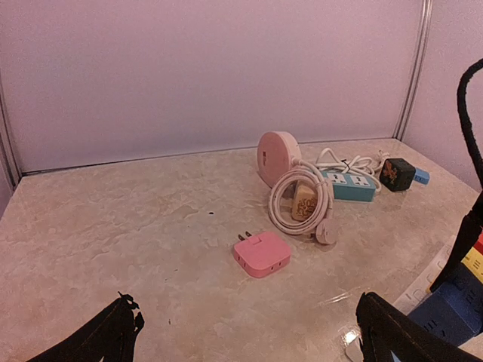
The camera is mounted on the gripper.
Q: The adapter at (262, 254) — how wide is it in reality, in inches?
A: The adapter at (262, 254): about 2.6 in.
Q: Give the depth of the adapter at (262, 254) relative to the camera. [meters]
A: 0.321 m or so.
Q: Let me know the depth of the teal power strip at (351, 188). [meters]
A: Looks like 0.461 m.
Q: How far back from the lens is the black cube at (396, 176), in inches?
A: Roughly 19.6 in from the viewpoint.
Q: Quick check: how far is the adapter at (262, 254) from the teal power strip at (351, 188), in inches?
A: It comes to 9.3 in.
